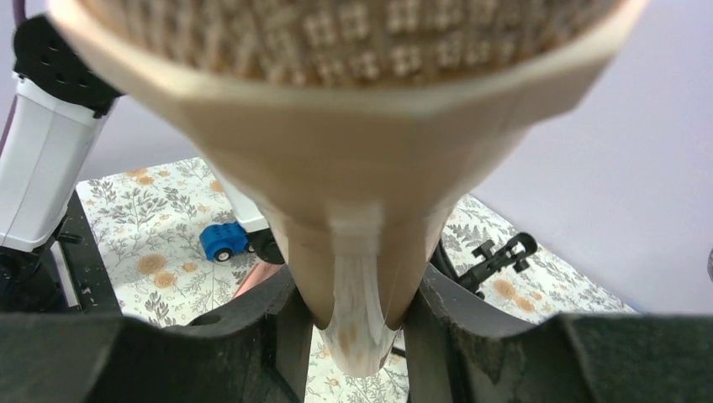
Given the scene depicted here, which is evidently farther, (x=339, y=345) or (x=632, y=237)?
(x=632, y=237)

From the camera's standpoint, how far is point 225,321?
6.9 cm

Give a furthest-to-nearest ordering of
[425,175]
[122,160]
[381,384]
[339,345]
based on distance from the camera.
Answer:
[122,160] > [381,384] > [339,345] > [425,175]

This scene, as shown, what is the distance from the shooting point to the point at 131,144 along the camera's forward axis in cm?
72.3

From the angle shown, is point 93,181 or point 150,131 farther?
point 150,131

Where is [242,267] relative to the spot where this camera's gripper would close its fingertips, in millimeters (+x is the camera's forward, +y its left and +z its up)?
(421, 184, -79)

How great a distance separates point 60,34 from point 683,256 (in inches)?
32.32

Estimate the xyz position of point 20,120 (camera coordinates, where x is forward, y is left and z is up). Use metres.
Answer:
(0.295, 0.278, 0.070)

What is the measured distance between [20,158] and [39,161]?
0.01 metres

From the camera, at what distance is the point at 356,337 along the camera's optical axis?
101 mm

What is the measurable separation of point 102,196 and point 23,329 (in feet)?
2.42

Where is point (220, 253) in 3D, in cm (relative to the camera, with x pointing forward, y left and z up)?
(56.1, 21.5, -7.3)

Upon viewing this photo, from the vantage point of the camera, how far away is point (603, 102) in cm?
59.3

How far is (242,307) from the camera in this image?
0.269 feet

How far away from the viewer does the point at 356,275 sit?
0.252 feet

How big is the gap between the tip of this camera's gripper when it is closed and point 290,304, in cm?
6.1

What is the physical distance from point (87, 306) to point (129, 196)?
235 mm

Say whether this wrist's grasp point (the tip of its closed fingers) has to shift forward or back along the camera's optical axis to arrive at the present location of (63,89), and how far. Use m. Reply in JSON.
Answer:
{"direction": "forward", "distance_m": 0.122}

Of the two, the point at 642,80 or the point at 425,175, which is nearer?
the point at 425,175

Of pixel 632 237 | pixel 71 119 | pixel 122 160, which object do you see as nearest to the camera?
pixel 71 119

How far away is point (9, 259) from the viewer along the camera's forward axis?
0.37 meters

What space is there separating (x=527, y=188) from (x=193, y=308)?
0.65 m

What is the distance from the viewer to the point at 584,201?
0.67 m

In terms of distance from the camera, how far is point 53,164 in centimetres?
32.6

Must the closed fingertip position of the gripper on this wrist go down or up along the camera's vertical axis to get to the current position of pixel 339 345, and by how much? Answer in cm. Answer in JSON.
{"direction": "down", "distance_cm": 2.4}

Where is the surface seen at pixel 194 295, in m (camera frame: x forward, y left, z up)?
(0.516, 0.236, -0.128)

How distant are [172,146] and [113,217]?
9.00 inches
